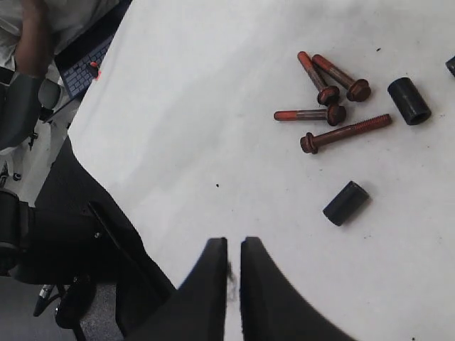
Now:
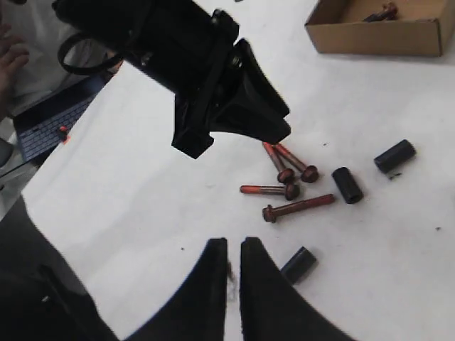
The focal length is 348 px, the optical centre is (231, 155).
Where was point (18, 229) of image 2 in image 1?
[68, 169]
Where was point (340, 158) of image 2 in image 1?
[399, 66]
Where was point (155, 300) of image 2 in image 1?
[194, 238]
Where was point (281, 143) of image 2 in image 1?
[321, 54]
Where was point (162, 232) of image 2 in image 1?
[196, 168]
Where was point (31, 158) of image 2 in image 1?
[76, 95]
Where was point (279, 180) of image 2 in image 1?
[319, 102]
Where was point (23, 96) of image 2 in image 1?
[60, 33]
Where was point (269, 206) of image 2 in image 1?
[308, 134]
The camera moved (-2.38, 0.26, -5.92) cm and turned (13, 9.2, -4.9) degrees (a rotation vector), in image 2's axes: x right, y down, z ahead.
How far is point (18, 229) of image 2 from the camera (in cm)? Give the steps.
Match in image 1: (68, 169)
Lens distortion: small
With the camera's turn undone = (68, 169) rotated by (-13, -9.2, 4.9) degrees = (-18, 237)
Parallax in x = -18 - 18 = -36 px
Pixels from centre = -18 - 231 = -249 px
Depth = (focal length * move right - pixels from centre * move ahead) / parallax = (348 * (-2.38) - (-249) * (-5.92)) / (-36) = (-828.24 - 1474.08) / (-36) = -2302.32 / (-36) = 64.0 cm
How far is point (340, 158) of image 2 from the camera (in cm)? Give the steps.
Match in image 1: (399, 66)
Lens distortion: small
With the camera's turn undone = (399, 66) rotated by (-13, -9.2, 4.9) degrees = (334, 161)
Parallax in x = 334 - 340 = -6 px, too small to triangulate
Depth: about 37.6 cm
